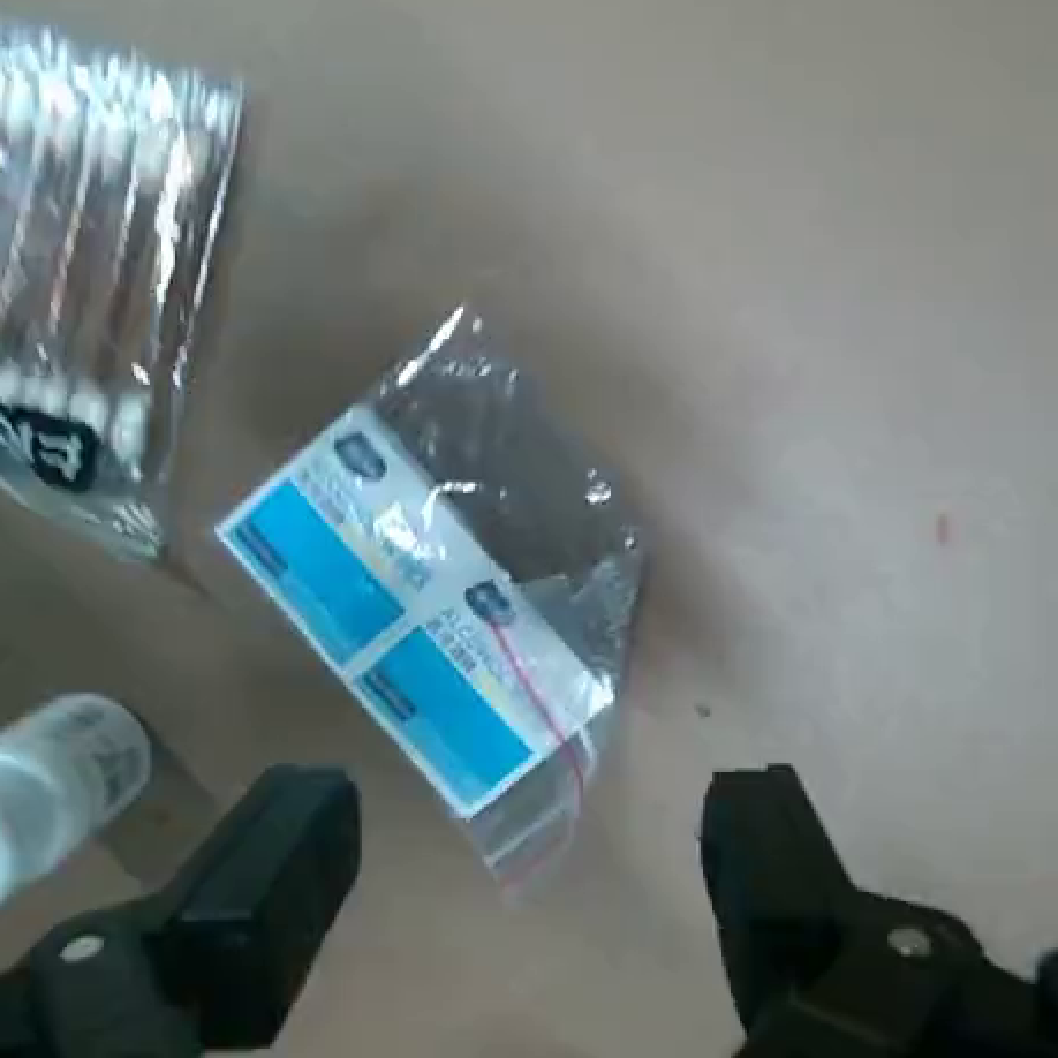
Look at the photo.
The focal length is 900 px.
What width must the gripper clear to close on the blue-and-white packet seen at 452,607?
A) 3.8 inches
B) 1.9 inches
A
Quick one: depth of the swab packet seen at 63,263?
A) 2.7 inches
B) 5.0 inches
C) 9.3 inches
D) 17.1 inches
C
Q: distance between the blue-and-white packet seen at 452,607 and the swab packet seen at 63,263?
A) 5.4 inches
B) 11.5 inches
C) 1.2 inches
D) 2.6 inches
A
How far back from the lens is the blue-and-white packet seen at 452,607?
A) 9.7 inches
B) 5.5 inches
A
